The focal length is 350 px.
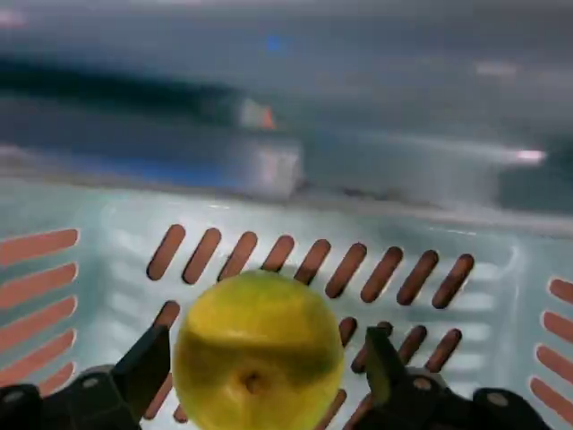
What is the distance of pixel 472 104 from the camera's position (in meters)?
0.199

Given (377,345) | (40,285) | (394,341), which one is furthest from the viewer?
(394,341)

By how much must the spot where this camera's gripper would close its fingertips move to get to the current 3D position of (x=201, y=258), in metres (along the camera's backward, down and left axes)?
(-0.053, -0.028, 0.044)

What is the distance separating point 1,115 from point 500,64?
28.4 cm

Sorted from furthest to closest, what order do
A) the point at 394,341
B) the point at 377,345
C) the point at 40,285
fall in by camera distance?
the point at 394,341 > the point at 40,285 > the point at 377,345

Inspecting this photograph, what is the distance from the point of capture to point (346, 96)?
198 mm

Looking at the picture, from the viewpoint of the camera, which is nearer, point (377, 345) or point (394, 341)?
point (377, 345)

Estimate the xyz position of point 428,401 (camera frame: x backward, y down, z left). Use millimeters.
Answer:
(-89, 47, -36)

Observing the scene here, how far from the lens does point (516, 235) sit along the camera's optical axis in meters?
0.202

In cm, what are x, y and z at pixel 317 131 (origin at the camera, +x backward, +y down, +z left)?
(-20.1, -5.1, -1.7)

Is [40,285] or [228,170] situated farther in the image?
[228,170]

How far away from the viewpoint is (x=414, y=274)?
0.210 m

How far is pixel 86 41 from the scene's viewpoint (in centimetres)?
19.5

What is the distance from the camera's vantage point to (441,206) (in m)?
0.204

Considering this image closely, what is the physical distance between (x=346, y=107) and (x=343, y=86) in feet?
0.040

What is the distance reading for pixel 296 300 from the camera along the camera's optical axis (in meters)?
0.158

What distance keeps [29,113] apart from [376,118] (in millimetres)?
199

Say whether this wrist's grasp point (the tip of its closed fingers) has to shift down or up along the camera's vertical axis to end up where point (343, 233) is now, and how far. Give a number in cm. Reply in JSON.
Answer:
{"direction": "up", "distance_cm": 4.3}

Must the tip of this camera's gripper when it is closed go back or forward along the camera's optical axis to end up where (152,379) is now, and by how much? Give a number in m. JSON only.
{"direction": "back", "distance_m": 0.031}

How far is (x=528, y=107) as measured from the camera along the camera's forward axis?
19.8 cm

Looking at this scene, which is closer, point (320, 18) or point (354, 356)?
point (320, 18)

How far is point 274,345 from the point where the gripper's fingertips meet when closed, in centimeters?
1.4

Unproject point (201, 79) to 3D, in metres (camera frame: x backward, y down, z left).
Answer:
(-0.198, -0.080, 0.049)

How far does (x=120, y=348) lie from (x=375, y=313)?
0.525ft

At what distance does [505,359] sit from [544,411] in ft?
0.101

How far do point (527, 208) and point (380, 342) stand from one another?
0.143 meters

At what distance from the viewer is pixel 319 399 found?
0.489 feet
